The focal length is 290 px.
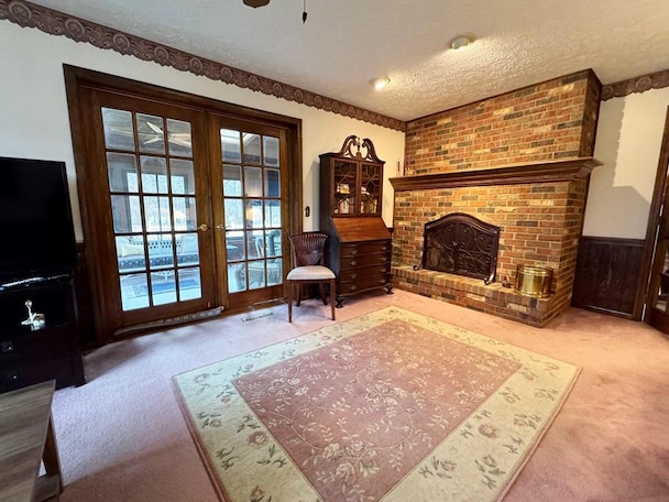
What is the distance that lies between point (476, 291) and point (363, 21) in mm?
2756

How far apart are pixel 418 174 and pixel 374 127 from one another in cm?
91

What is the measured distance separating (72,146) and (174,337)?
167 centimetres

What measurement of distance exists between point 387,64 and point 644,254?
3133 mm

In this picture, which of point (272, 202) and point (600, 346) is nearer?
point (600, 346)

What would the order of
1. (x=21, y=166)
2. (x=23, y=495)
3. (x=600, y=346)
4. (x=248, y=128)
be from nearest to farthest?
(x=23, y=495) < (x=21, y=166) < (x=600, y=346) < (x=248, y=128)

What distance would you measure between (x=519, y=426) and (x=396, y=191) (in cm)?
335

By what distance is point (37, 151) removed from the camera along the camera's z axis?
202cm

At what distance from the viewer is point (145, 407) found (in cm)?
167

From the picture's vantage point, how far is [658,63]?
2.53m

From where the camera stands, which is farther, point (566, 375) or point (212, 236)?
point (212, 236)

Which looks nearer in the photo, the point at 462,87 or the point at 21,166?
the point at 21,166

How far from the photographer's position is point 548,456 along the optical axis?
4.44 ft

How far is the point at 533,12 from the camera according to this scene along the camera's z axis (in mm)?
1906

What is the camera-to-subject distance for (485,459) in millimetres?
1330

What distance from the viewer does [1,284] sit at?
1.63 meters

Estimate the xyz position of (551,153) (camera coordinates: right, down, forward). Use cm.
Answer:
(223, -100, 295)

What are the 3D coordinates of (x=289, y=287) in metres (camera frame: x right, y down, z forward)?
(-0.45, 0.37, 2.89)

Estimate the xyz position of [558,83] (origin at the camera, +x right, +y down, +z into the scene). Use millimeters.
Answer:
(2208, -1655, 2843)

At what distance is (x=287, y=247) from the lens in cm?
348

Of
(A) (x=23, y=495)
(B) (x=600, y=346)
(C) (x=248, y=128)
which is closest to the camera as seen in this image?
(A) (x=23, y=495)

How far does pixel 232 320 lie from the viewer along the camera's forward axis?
2926mm

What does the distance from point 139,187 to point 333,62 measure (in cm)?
203
